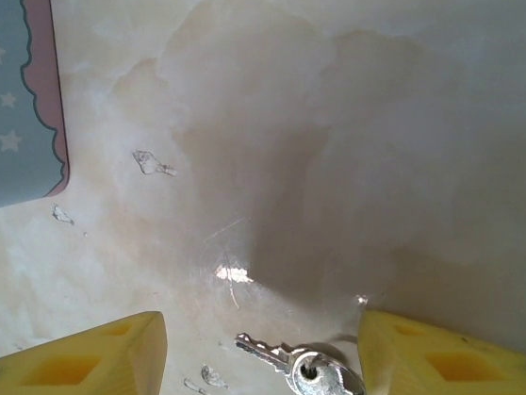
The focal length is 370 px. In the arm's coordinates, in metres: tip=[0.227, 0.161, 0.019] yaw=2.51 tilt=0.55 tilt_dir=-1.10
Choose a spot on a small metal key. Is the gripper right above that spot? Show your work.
Small metal key: at (318, 378)
Where the gripper would land: (280, 310)
Error right in the image ≈ 0.012 m
Error up in the image ≈ -0.018 m
Image right, in the arm's axes = (cos(yaw), sin(yaw)) = (cos(2.51), sin(2.51)) = (-0.807, 0.590)
Image up, in the arm's axes = (-sin(yaw), cos(yaw)) = (-0.590, -0.807)
Move = error right × image right + error up × image up = 0.012 × (-0.807, 0.590) + (-0.018) × (-0.590, -0.807) = (0.001, 0.022) m
New position = tip + move = (0.227, 0.161) + (0.001, 0.022) = (0.228, 0.183) m
Length of the move = √(0.001² + 0.022²) = 0.022 m
Lined up (within 0.02 m)? 0.022 ≥ 0.02, so no
